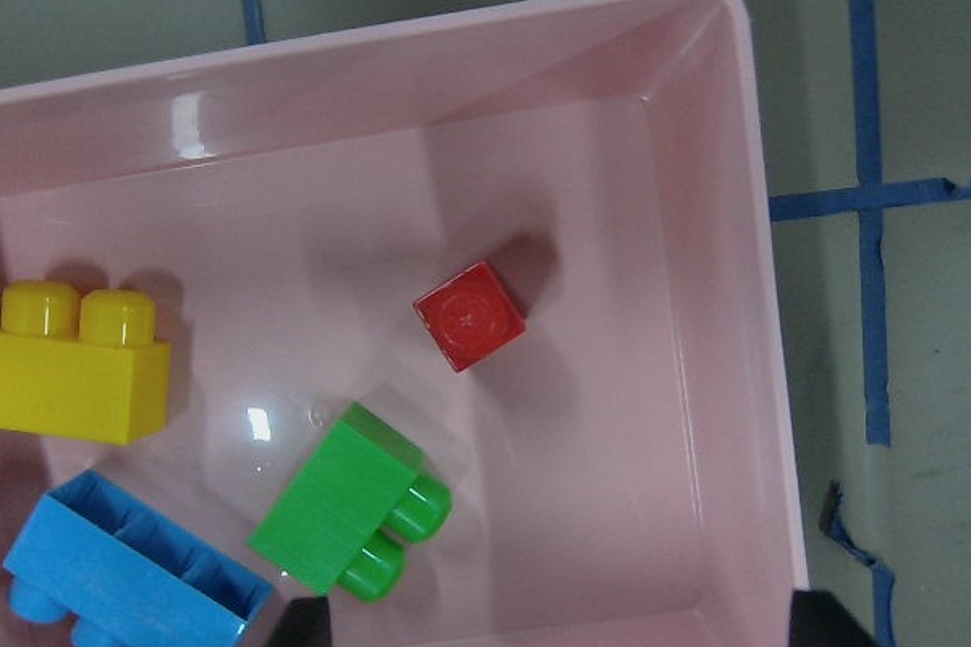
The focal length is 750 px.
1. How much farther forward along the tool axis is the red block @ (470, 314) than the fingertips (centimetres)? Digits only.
13.0
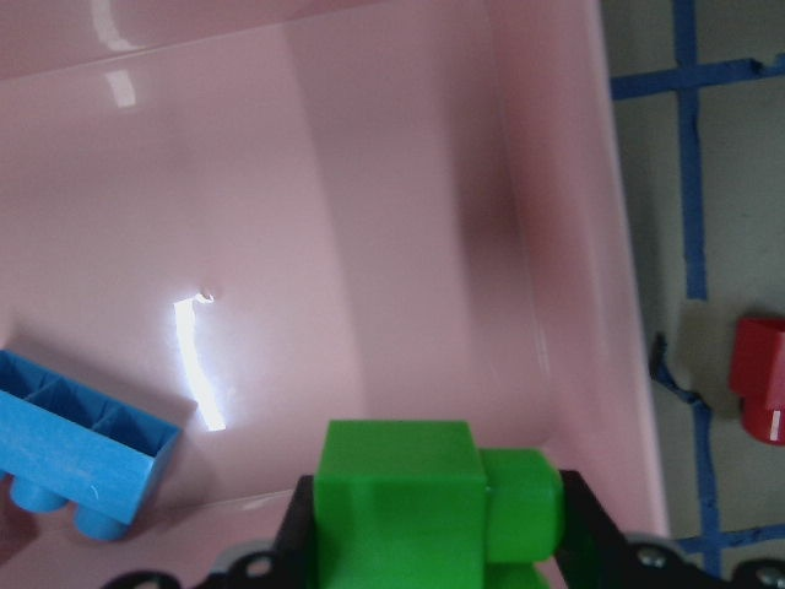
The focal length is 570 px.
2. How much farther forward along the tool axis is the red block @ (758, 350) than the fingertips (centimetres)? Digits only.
10.0
